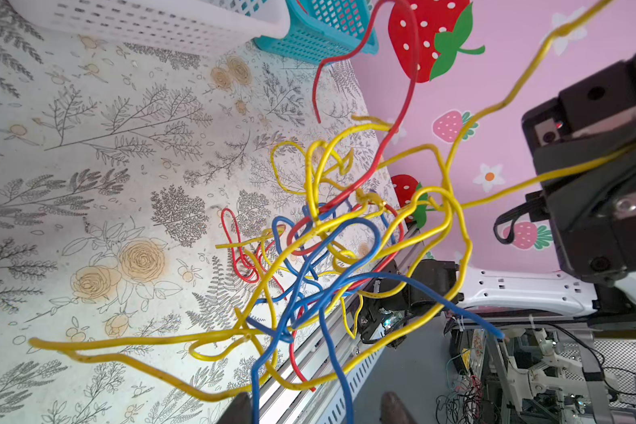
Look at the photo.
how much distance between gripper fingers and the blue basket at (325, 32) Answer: The Euclidean distance from the gripper fingertips to the blue basket at (325, 32) is 44.3 centimeters.
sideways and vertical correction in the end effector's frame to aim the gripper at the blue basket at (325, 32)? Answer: To line the gripper up with the blue basket at (325, 32) in its own frame, it should move 1.6 centimeters right and 17.6 centimeters up.
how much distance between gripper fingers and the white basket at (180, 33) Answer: The Euclidean distance from the gripper fingertips to the white basket at (180, 33) is 34.4 centimeters.
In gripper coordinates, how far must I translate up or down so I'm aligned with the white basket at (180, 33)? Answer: For the arm to point straight at the white basket at (180, 33), its up/down shift in the gripper's own frame is 15.0 centimeters up.
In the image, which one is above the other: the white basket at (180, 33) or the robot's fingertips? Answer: The white basket at (180, 33) appears above the robot's fingertips in the image.
